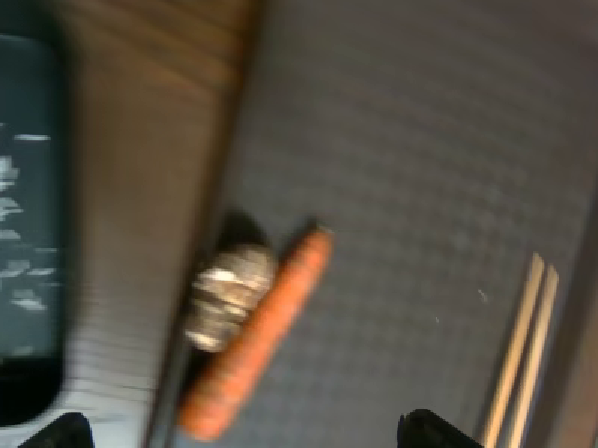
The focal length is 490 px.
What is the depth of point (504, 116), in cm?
32.7
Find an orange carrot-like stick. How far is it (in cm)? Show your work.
Pixel: (221, 391)
Opposite edges: (191, 436), (327, 232)
Size in pixels = √((327 - 191)² + (436 - 232)²) = 245 px
Actual size ≈ 13.4 cm
Depth = focal length × actual size / size in pixels = 490 × 13.4 / 245 = 26.8 cm
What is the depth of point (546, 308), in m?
0.360
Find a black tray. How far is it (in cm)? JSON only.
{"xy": [439, 122], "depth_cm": 31.1}
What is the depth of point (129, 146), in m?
0.254
